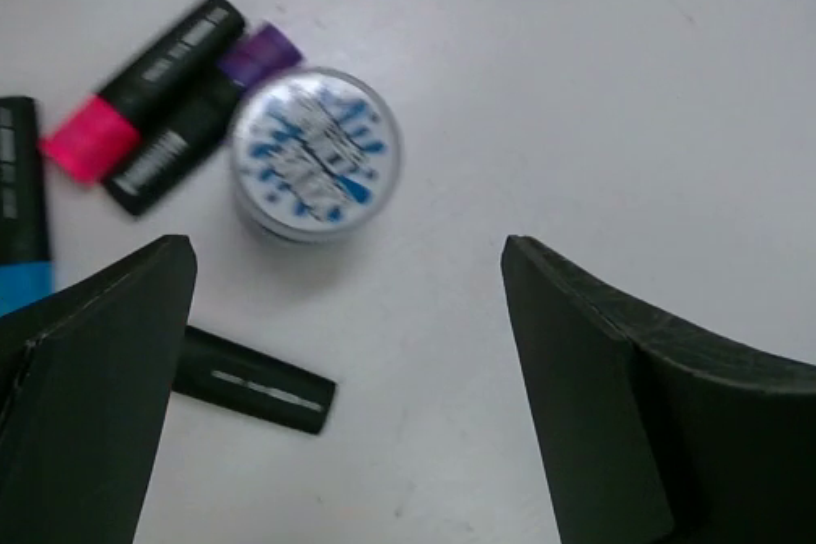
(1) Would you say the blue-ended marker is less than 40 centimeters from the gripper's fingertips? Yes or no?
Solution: Yes.
